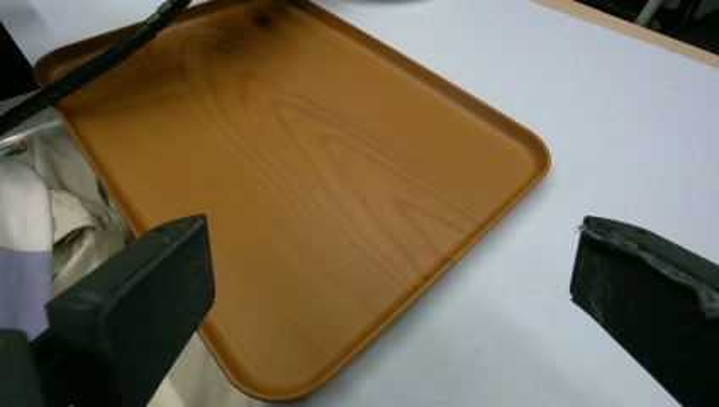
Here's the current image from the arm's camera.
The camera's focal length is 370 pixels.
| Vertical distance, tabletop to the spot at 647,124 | 0.0 centimeters |
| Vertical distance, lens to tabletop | 20.5 centimeters |
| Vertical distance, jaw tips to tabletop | 11.0 centimeters |
